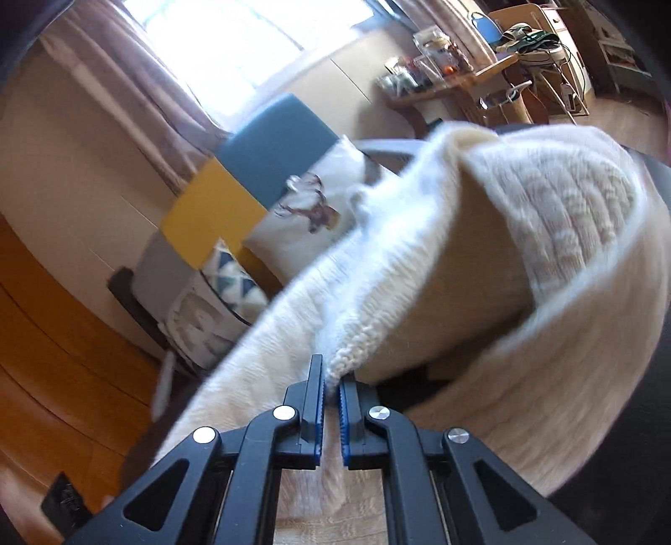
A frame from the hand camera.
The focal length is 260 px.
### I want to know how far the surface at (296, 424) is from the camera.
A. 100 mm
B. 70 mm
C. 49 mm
B. 70 mm

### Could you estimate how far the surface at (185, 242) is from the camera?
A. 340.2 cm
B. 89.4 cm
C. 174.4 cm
B. 89.4 cm

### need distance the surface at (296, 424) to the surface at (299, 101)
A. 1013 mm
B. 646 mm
A. 1013 mm

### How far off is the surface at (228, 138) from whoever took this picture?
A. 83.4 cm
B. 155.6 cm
A. 83.4 cm

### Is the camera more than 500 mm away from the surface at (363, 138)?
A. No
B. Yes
B. Yes

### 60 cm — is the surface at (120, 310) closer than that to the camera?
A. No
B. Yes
A. No

